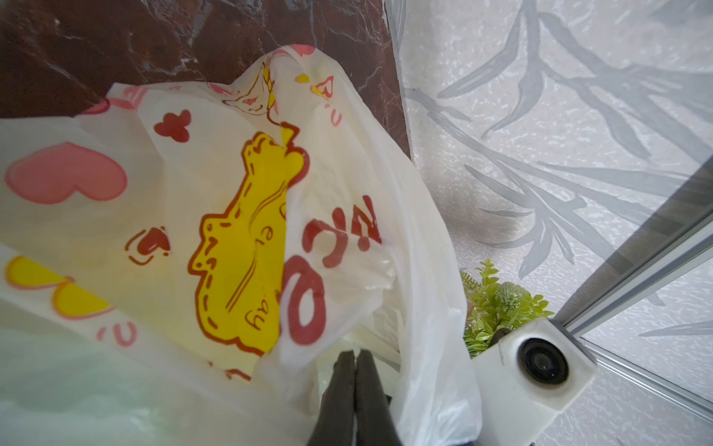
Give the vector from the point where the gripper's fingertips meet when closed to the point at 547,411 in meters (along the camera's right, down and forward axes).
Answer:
(0.095, 0.037, 0.027)

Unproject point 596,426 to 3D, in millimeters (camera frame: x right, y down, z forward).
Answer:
(568, 449, 584)

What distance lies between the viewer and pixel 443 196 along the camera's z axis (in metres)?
0.574

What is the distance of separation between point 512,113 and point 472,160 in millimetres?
111

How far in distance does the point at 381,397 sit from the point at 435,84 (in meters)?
0.414

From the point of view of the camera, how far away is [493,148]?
411 mm

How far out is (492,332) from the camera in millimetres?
370

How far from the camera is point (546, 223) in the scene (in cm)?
46.0

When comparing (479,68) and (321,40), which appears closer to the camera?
(321,40)

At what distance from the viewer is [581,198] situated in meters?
0.383

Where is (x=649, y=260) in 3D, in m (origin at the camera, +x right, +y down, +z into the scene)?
(0.419, 0.051, 0.354)

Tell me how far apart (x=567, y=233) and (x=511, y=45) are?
1.084ft

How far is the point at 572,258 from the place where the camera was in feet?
1.587

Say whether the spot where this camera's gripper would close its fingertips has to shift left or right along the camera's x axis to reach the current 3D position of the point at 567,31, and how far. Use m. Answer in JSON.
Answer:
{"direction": "right", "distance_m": 0.220}

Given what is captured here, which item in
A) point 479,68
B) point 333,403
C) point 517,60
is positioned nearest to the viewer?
point 333,403

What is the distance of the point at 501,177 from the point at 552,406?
398 mm

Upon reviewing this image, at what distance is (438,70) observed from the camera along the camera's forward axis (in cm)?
36.6

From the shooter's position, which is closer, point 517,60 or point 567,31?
point 567,31

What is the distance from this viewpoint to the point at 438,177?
1.757 ft

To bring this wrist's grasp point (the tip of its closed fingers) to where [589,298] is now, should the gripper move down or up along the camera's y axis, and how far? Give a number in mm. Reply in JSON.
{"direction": "down", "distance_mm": 104}

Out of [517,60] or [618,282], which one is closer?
[517,60]

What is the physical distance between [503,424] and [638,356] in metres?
0.745

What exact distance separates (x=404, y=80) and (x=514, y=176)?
0.788ft

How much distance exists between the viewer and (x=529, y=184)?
42.1cm

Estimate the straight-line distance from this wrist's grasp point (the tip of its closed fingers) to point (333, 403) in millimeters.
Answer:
28

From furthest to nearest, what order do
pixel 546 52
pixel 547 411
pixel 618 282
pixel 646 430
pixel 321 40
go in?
1. pixel 646 430
2. pixel 618 282
3. pixel 546 52
4. pixel 321 40
5. pixel 547 411

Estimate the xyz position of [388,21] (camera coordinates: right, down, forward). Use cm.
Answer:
(4.5, -25.1, 33.3)
